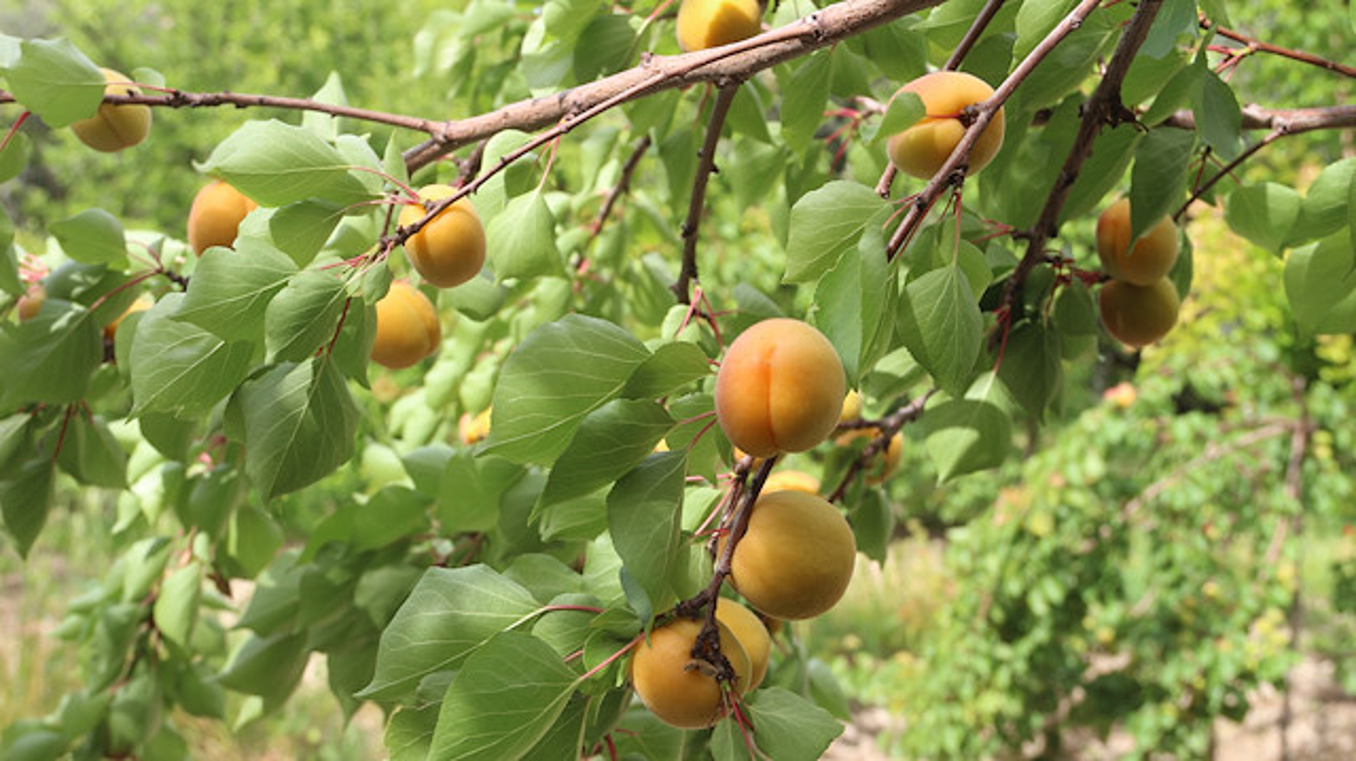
[request] How far away from the viewer does the apricot cluster at pixel (1136, 278) sit in mm?
[reply] 741 mm.
[request] Depth reading at the green leaf at pixel (284, 166) in mm?
[reply] 583 mm.
[request] closer one? the point at (772, 569) / the point at (1026, 287)
[reply] The point at (772, 569).
[request] What's the z-distance of the apricot at pixel (778, 388) from the camera in mm?
[reply] 497 mm.
[request] Distance between the apricot at pixel (778, 388) and the green leaf at pixel (284, 166) please
Give it in mm.
[reply] 233 mm.
[request] Give the 3D distance separating the point at (772, 569) and the apricot cluster at pixel (1136, 278). Give it in mm.
[reply] 323 mm.
[request] i need the depth for the point at (831, 539)
Give it in mm.
[reply] 534 mm.
